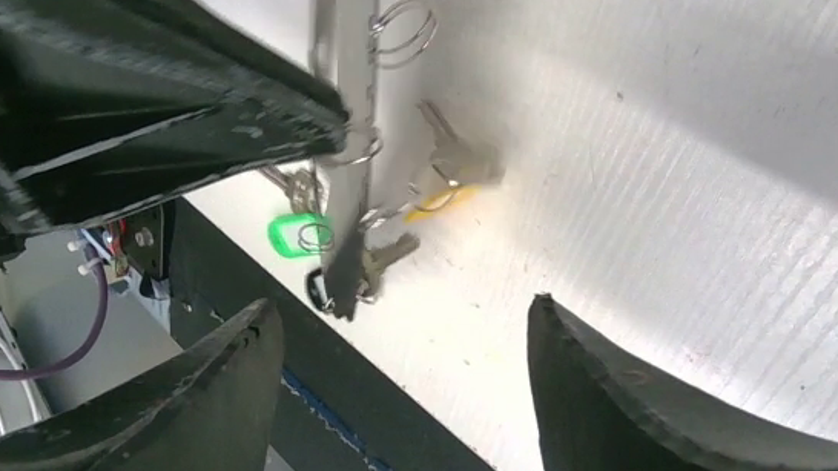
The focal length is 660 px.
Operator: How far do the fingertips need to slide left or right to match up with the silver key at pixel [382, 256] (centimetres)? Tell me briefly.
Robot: Best guess: 1.1 centimetres to the left.
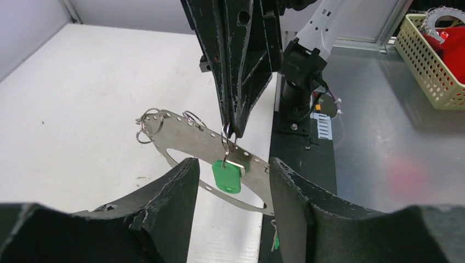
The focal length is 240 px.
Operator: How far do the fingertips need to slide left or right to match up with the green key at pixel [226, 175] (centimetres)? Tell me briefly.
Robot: Best guess: 0.7 centimetres to the left.
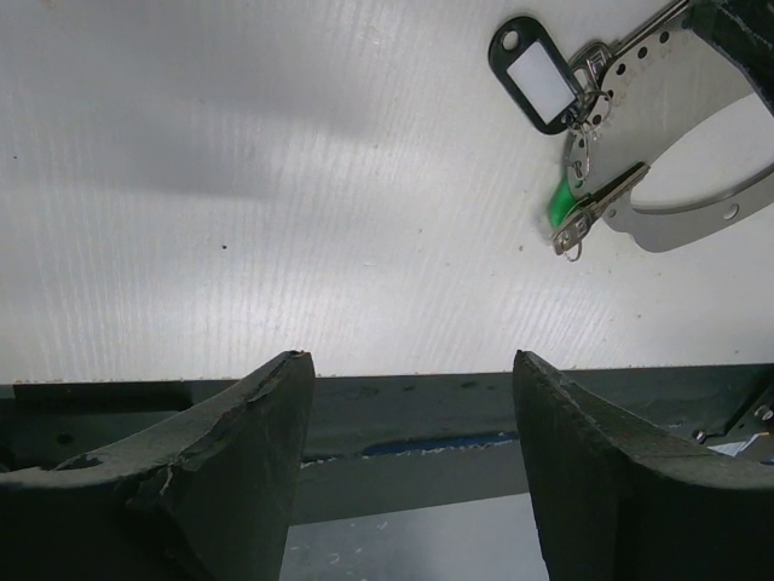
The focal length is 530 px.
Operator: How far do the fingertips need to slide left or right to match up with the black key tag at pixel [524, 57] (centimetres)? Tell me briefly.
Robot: Best guess: 3.8 centimetres to the right.
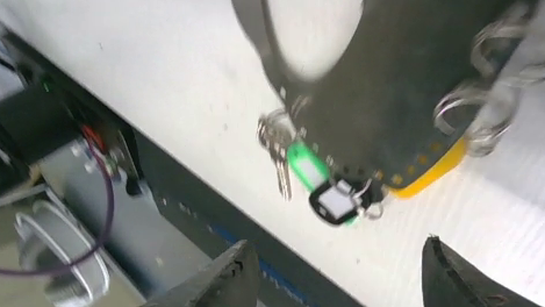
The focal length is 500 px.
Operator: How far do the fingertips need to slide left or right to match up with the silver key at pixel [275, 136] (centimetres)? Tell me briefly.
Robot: Best guess: 3.3 centimetres to the left.
